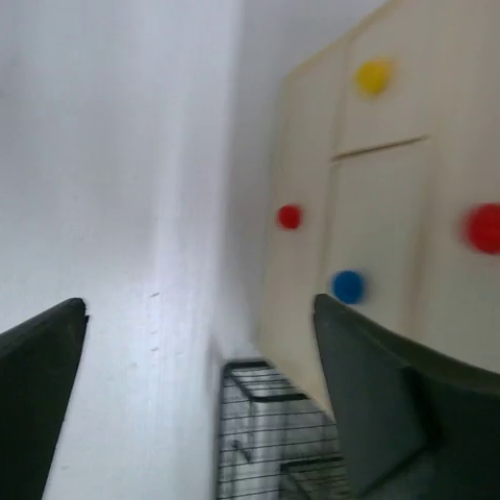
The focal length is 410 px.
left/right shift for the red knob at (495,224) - Right by 10.8 centimetres.
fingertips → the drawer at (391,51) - 16.7 centimetres.
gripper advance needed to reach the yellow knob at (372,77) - 13.3 centimetres.
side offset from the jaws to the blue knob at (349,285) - Right by 8.0 centimetres.
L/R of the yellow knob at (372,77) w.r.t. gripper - Right.
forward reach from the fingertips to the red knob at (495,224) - 2.2 centimetres.
